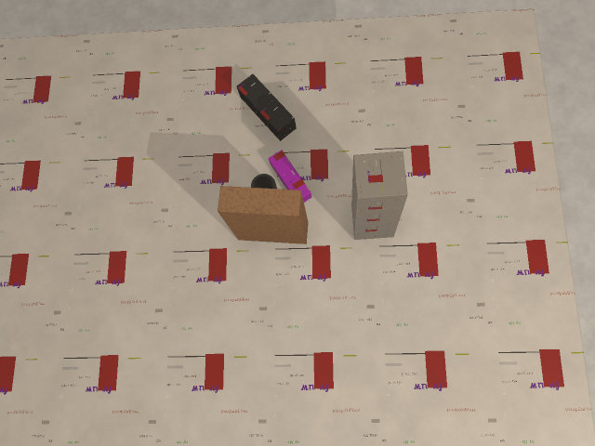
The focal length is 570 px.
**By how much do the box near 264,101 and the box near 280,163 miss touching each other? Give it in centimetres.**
2.9

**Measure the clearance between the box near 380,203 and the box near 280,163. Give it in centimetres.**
6.9

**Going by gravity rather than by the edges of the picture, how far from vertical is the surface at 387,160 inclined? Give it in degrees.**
90

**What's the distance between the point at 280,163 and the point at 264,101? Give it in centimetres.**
11.6

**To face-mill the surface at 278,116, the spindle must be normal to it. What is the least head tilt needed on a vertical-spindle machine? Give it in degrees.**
0

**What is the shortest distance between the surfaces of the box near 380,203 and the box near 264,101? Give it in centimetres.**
17.4

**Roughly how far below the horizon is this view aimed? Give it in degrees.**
73

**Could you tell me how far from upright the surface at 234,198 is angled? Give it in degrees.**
90

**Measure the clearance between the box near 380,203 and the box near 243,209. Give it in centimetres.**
7.6

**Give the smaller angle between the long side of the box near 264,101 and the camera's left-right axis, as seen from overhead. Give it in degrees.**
50

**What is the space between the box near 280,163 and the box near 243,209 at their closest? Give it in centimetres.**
2.8

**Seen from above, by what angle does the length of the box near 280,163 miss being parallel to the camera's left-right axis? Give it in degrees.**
58

